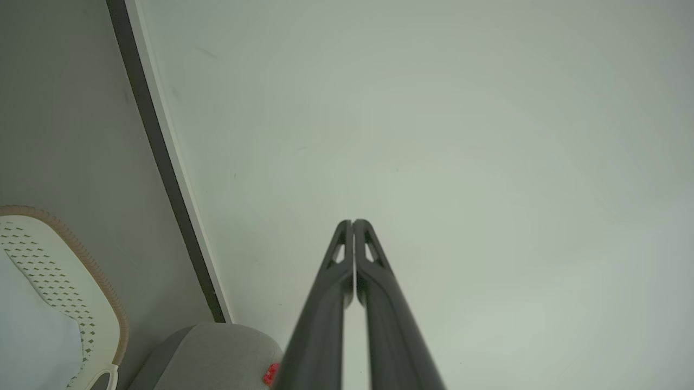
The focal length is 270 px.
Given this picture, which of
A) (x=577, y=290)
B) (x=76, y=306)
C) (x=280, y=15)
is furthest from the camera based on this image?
(x=577, y=290)

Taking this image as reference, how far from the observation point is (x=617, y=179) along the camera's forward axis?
650 millimetres

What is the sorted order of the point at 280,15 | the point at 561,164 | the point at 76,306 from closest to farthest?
the point at 76,306 → the point at 280,15 → the point at 561,164

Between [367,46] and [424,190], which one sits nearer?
[367,46]

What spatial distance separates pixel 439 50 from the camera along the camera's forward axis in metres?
0.54

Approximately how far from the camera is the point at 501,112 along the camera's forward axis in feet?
1.94

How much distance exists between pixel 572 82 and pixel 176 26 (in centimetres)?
84.9

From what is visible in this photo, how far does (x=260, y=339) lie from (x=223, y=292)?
27.9 cm

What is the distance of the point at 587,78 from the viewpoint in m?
0.55

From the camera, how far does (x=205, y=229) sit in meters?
0.75

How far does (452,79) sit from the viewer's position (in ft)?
1.84

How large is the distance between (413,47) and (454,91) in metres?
0.13

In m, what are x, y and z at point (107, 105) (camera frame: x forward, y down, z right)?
(0.512, -0.207, -0.490)

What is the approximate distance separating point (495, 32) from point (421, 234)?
495mm

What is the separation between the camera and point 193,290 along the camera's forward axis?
0.81m

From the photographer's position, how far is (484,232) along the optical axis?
73.8 centimetres

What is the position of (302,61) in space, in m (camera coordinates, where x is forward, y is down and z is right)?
(0.550, -0.306, -0.095)

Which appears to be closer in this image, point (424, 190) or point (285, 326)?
point (424, 190)

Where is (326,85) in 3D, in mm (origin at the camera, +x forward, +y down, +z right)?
(571, -263, -47)

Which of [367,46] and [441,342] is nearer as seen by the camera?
[367,46]

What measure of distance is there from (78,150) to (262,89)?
36.2 cm

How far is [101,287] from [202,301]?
1.800 ft

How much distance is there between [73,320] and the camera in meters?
0.39
